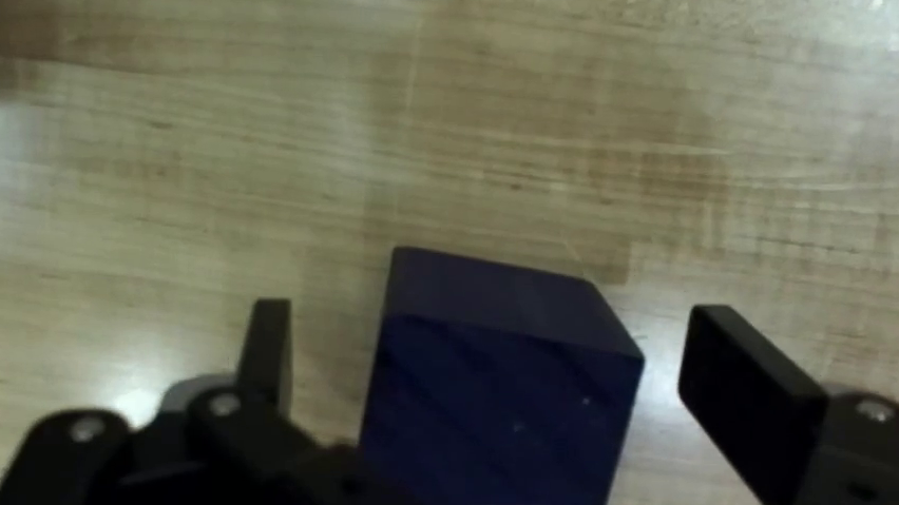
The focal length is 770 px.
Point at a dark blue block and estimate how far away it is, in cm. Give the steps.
Location: (509, 356)
Edge pixels: (374, 370), (629, 417)
Size in the image = sqrt((629 - 374)**2 + (417 - 370)**2) = 259 px
True size ~ 4.8 cm
Depth = focal length * true size / size in the image = 770 * 4.8 / 259 = 14.3 cm
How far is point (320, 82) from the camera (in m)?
0.186
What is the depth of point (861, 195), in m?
0.178
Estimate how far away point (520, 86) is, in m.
0.181
